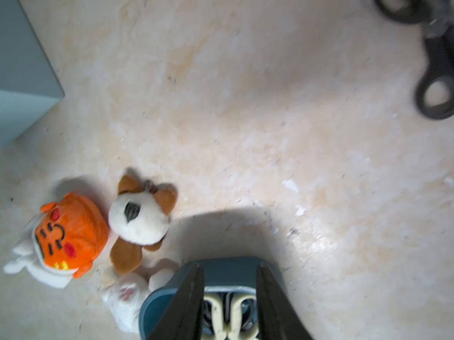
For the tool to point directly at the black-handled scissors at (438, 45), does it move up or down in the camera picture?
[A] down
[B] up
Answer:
B
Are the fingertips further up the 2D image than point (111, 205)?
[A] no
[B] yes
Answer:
A
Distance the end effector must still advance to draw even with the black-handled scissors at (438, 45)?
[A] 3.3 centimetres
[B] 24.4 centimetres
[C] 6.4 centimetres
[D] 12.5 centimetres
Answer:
D
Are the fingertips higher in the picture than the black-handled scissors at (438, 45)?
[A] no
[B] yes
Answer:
A
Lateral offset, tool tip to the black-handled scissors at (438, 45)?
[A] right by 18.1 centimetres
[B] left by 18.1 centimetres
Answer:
A
